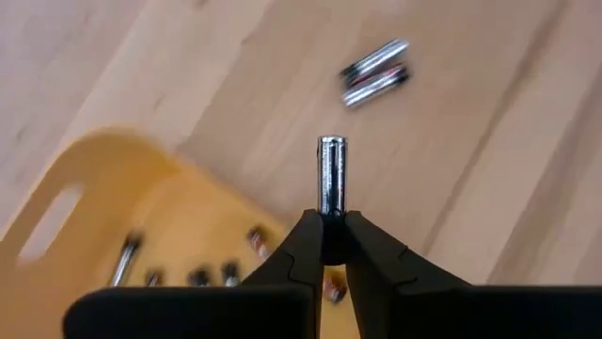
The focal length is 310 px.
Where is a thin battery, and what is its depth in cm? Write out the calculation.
Location: (356, 73)
Endpoints: (344, 80), (407, 42)
Apparent size = √((407 − 344)² + (80 − 42)²) = 74 px
True size ≈ 5.3 cm
Depth = focal length × true size / apparent size = 310 × 5.3 / 74 = 22.2 cm
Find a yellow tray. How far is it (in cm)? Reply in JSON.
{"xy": [124, 187], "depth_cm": 20.4}
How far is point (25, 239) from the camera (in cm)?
15.7
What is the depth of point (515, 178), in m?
0.208
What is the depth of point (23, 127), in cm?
24.3
